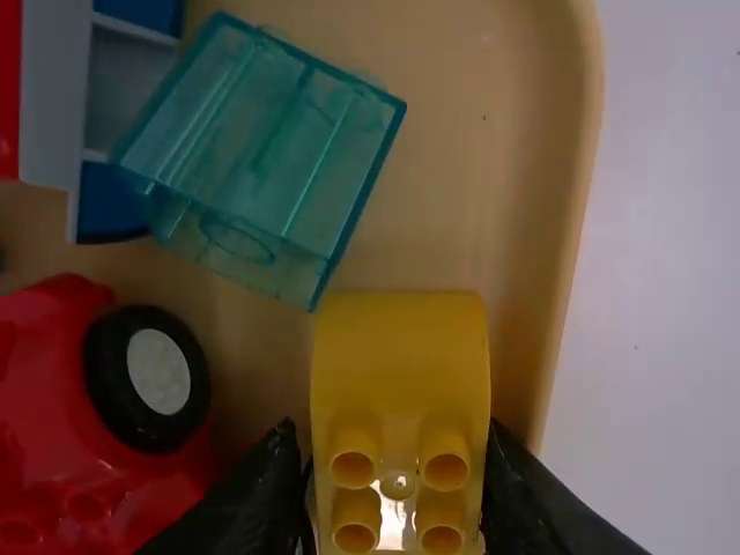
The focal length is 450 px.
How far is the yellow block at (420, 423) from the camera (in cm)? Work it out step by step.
True size ≈ 3.0 cm
Opposite edges: (311, 423), (488, 423)
Size in pixels = 488 - 311 = 177 px
Depth = focal length * true size / size in pixels = 450 * 3.0 / 177 = 7.6 cm
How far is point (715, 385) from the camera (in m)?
0.10
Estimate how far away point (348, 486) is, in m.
0.07
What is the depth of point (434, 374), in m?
0.08
